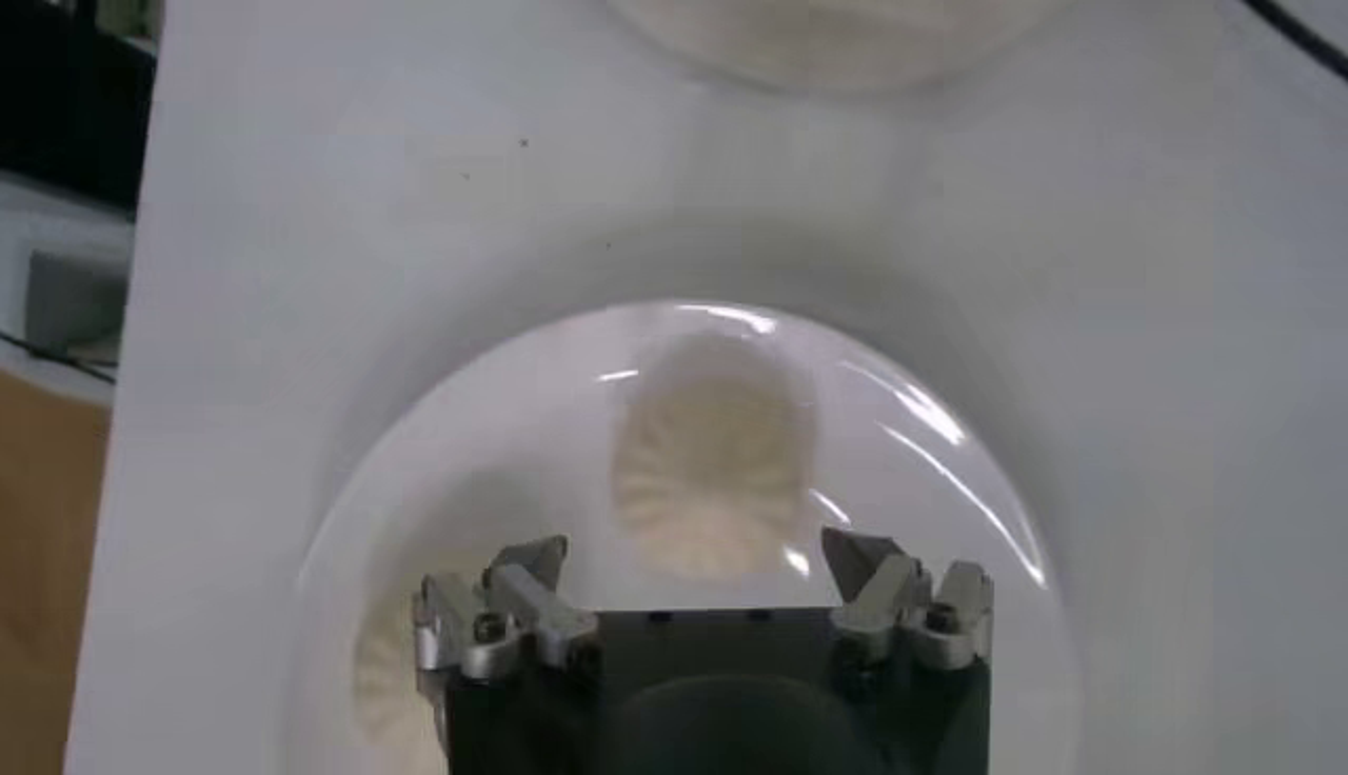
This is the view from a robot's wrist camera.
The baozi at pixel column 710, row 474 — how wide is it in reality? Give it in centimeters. 8.3 cm
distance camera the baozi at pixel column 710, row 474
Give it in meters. 0.286 m
